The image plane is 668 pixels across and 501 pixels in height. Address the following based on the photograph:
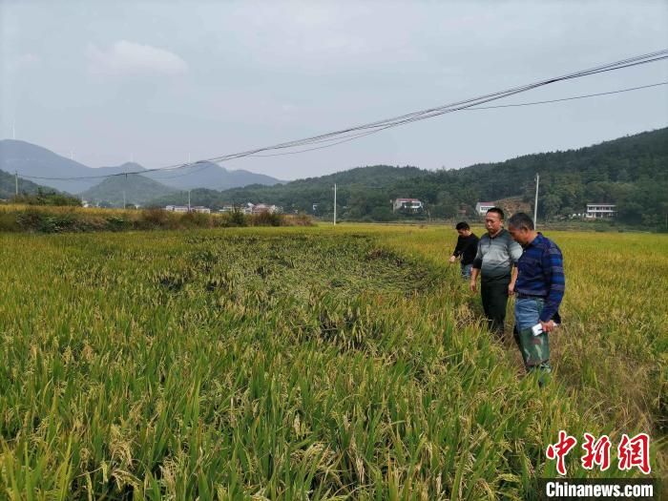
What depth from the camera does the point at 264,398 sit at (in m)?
1.84

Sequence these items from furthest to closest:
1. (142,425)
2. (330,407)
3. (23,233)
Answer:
(23,233), (330,407), (142,425)

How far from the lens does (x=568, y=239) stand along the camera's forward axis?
20.3 metres

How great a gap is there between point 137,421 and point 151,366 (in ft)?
1.68

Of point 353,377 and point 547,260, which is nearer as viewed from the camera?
point 353,377

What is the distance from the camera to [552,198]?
71.4 meters

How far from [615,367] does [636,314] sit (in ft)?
4.97

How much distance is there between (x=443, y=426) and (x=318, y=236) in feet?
59.3

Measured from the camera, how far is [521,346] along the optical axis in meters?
3.19

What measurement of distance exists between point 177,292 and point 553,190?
85.0 m

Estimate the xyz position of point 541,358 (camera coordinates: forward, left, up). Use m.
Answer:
(2.93, -1.66, -0.86)

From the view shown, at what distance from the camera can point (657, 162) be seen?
76312mm

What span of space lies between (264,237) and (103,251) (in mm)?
9383

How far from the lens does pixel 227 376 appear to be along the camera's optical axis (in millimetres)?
2088

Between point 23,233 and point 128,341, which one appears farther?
point 23,233

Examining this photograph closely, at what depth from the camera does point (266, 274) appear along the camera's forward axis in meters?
7.62

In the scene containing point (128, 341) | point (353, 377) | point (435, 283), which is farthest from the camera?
point (435, 283)

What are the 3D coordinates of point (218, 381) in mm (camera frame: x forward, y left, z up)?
(2086, 661, -745)

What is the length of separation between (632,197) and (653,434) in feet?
264

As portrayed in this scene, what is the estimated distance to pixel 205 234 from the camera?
60.1 ft

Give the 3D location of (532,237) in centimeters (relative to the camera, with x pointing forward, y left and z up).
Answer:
(303, -164, 11)

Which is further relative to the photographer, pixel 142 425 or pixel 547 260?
pixel 547 260

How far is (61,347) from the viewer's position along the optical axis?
2.62 m
